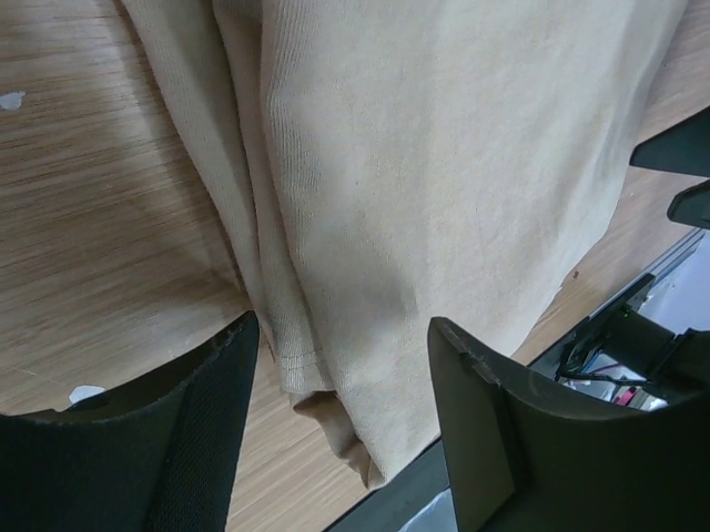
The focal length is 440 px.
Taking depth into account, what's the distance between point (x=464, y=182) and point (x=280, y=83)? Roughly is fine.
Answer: ~9 centimeters
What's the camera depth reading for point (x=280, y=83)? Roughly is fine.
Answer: Close to 10 centimeters.
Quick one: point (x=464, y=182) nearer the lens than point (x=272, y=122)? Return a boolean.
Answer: False
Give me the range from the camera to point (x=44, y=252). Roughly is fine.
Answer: Roughly 11 centimeters from the viewpoint.
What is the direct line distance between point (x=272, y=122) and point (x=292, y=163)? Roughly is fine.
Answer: The distance is about 1 centimeter.
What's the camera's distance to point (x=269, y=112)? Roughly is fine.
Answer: I'd say 10 centimeters.
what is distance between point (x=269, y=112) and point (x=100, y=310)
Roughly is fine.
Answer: My estimate is 7 centimeters.
